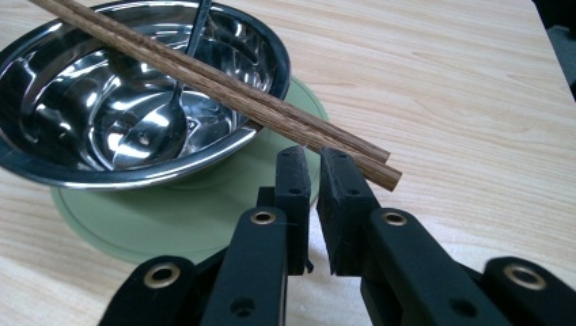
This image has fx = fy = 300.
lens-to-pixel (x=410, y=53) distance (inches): 9.7
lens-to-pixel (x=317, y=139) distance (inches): 4.1
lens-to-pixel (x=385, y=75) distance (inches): 8.9
